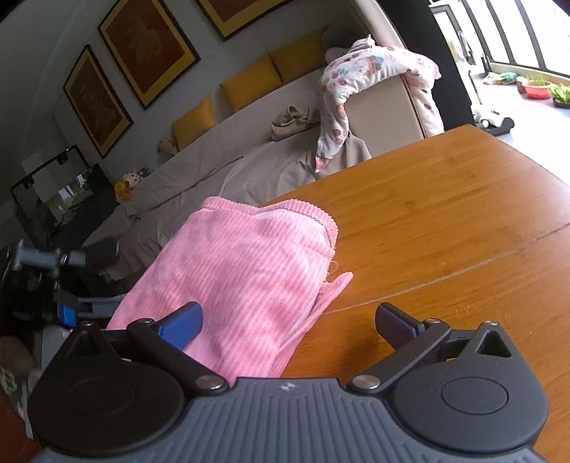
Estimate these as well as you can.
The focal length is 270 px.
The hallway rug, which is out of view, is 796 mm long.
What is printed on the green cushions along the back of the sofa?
The cushions are yellow, not green, with no visible print.
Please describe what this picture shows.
A crumpled pink cloth rests on a wooden table near the black parts of a gripper, with a sofa, framed pictures and a bright glazed opening in the background.
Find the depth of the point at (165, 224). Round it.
54 inches
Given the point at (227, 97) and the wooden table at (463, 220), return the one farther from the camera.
the point at (227, 97)
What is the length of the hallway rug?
The hallway rug is 796 mm long.
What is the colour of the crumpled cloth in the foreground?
The crumpled cloth is pink.
